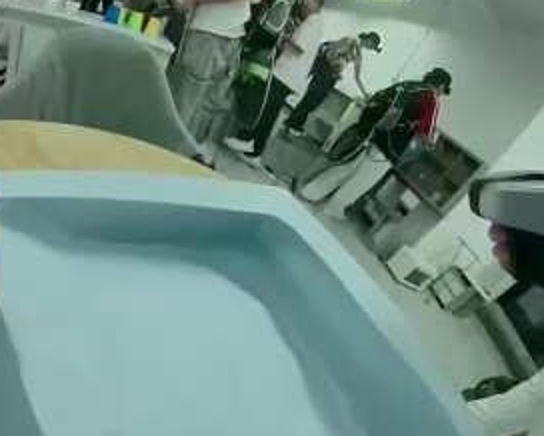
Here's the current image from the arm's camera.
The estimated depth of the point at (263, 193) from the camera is 258 millimetres.
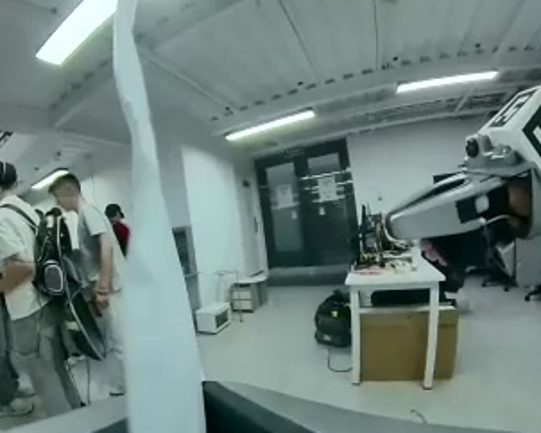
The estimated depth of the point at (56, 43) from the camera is 1201 millimetres.
